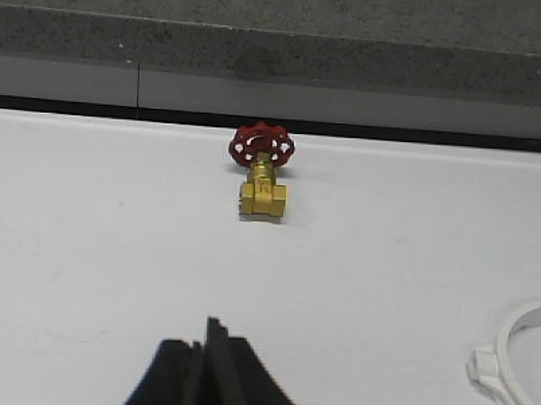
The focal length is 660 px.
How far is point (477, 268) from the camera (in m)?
0.481
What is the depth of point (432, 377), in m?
0.406
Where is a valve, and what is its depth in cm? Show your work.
Position in the image: (261, 146)
Opposite edges: (251, 213), (265, 123)
Size in pixels = √((265 - 251)² + (213 - 123)²) = 91 px
Real size ≈ 7.3 cm
Distance from the camera = focal length · real size / size in pixels = 660 · 7.3 / 91 = 52.9 cm
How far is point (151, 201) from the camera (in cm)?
50.9
